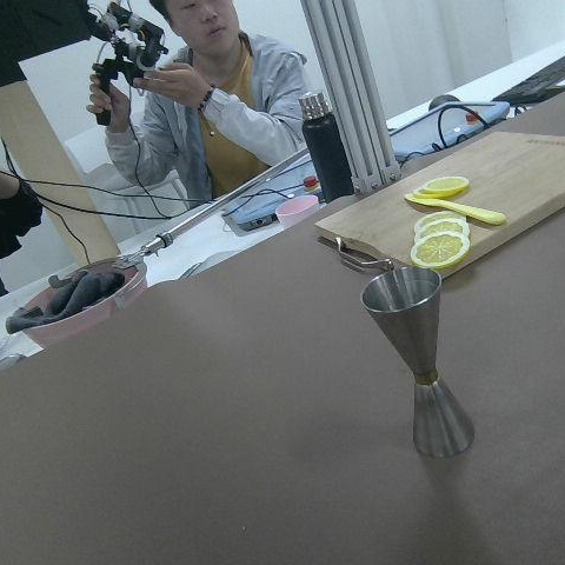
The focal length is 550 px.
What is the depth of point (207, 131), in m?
1.536
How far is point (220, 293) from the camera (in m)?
0.655
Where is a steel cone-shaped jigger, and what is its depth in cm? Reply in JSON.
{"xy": [403, 297], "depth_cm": 32.8}
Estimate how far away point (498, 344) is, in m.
0.427
